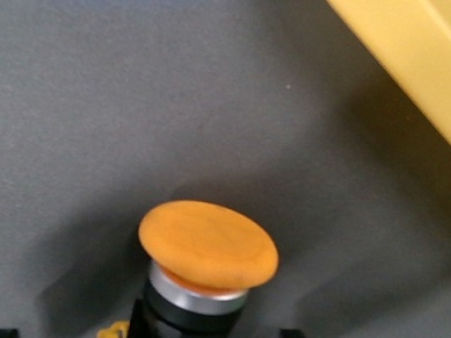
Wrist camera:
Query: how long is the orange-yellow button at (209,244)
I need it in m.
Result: 0.039 m
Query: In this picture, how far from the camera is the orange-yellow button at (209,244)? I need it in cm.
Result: 12.1 cm
